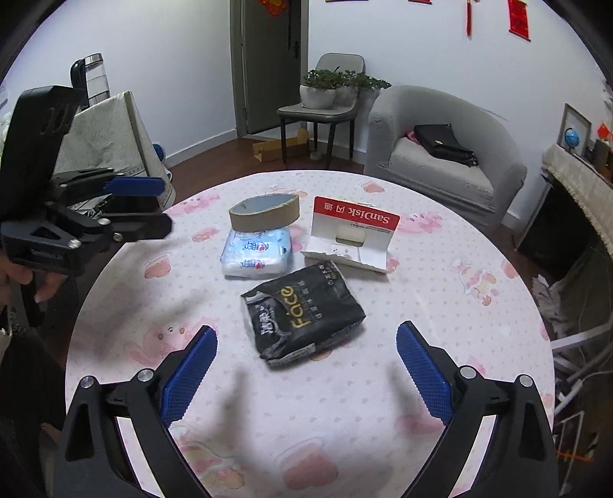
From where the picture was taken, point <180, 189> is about 1.39 m away.
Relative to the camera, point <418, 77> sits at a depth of 0.98 m.
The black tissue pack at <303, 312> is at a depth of 0.15 m.
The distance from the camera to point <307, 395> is 0.13 m.
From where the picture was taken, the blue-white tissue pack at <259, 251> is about 0.19 m away.
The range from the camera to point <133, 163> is 0.50 m.
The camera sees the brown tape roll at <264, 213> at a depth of 0.20 m.
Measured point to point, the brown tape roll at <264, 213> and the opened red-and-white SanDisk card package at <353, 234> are 0.08 m apart.
